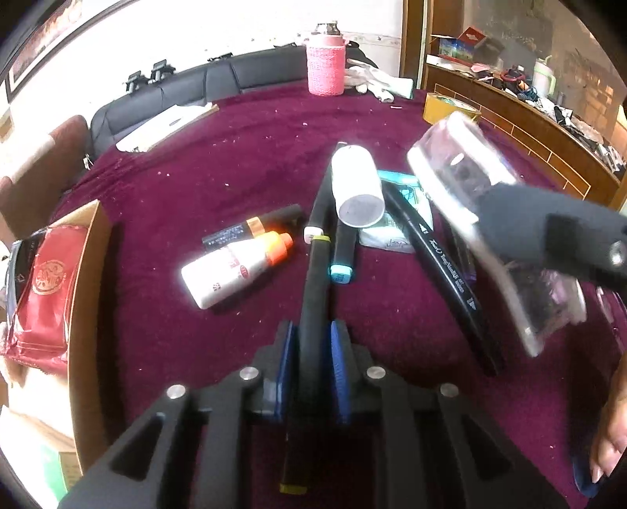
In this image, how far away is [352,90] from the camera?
1.462 feet

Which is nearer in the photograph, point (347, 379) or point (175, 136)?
point (347, 379)

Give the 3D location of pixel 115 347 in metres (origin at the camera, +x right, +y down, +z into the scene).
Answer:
(-0.135, 0.057, 0.116)

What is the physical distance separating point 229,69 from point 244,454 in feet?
4.879

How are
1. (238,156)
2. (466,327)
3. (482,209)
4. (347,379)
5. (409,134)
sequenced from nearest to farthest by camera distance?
(482,209) < (347,379) < (466,327) < (238,156) < (409,134)

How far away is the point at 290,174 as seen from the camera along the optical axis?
8.77 inches

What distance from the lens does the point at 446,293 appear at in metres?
0.131

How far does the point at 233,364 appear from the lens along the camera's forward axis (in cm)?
11.6

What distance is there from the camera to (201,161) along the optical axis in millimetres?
255

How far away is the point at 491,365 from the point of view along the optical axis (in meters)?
0.101

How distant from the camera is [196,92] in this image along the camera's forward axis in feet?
3.102

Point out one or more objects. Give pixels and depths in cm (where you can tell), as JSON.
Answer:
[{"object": "white cylinder", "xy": [357, 192], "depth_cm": 13.7}, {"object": "long black marker", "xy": [443, 266], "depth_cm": 12.9}, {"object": "pink knitted cup", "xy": [326, 65], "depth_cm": 36.0}, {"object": "teal packet", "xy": [390, 235], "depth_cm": 15.4}, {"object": "red packet", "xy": [43, 282]}, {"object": "black sofa", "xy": [196, 86], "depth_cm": 92.6}]

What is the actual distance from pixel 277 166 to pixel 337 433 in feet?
0.771

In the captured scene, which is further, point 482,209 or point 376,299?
point 376,299

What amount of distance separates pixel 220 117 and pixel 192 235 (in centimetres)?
31.9

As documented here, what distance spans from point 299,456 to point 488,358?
4.41 inches

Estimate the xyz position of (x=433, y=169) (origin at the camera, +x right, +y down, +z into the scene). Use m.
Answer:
(0.040, -0.031, 0.069)

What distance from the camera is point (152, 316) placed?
0.132 metres
